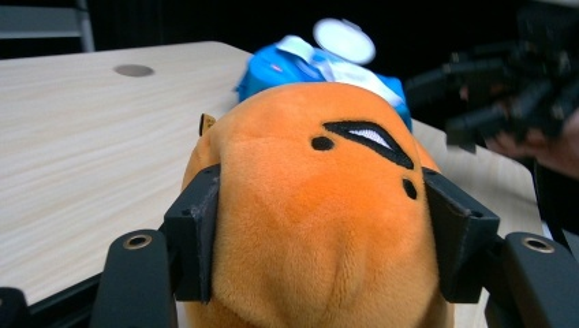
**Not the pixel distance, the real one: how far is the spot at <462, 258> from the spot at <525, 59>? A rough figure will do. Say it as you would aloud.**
two hundred forty-six millimetres

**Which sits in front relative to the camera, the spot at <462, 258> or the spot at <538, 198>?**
the spot at <462, 258>

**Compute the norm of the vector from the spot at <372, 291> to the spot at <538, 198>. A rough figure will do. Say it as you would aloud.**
three hundred ninety-nine millimetres

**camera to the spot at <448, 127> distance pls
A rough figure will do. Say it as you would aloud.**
two hundred forty-two millimetres

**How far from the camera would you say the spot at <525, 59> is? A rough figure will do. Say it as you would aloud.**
two hundred thirty-five millimetres

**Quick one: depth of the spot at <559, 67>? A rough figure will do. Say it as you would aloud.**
two hundred twenty-one millimetres

